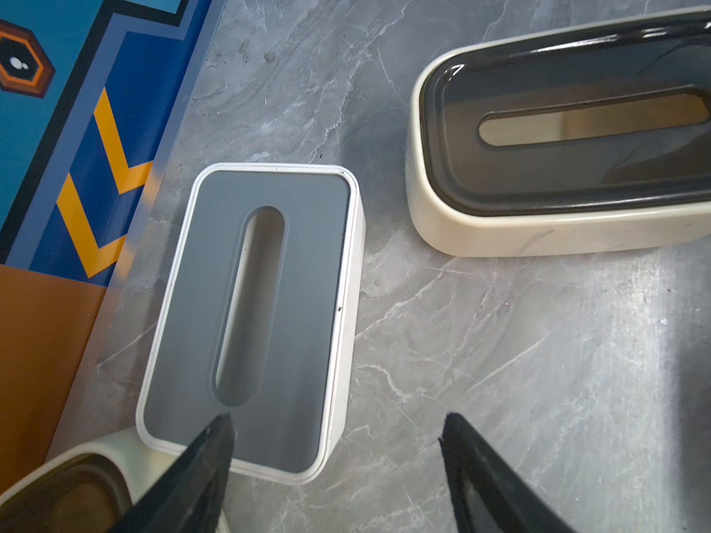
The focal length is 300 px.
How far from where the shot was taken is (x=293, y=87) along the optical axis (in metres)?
0.297

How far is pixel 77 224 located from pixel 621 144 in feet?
1.360

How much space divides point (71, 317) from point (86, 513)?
0.177 metres

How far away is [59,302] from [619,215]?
418mm

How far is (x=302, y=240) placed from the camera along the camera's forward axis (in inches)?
7.72

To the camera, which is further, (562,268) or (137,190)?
(137,190)

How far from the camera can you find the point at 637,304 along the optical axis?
215 millimetres

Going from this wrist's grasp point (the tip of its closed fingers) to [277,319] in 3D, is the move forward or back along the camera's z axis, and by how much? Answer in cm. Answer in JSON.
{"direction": "forward", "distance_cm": 9.0}

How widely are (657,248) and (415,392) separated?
194mm

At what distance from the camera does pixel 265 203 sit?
0.205 metres

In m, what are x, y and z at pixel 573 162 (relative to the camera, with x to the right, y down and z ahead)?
(0.124, -0.056, 0.176)

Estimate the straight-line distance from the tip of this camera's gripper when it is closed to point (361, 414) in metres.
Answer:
0.137

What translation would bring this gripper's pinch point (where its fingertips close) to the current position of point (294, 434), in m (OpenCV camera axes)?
(-0.030, 0.040, 0.073)

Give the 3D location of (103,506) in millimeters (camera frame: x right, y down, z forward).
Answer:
(-143, 127, 163)

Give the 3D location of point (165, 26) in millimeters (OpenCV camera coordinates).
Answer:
(-212, -250, 317)

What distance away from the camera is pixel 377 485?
8.30 inches

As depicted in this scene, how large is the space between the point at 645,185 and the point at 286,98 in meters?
0.283

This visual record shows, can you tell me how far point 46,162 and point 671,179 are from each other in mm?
425

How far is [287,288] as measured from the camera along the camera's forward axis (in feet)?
0.621

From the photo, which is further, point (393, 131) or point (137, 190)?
point (137, 190)

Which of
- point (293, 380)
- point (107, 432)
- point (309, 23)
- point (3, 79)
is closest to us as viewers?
point (293, 380)

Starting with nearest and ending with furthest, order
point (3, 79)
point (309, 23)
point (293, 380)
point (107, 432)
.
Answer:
point (293, 380) < point (3, 79) < point (107, 432) < point (309, 23)

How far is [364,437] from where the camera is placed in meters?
0.218

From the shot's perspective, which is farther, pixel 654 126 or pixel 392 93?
pixel 392 93

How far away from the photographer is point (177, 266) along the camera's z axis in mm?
204

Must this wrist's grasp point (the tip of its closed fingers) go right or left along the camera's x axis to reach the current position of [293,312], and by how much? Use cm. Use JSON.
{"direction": "left", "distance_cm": 3.4}

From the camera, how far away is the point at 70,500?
166mm
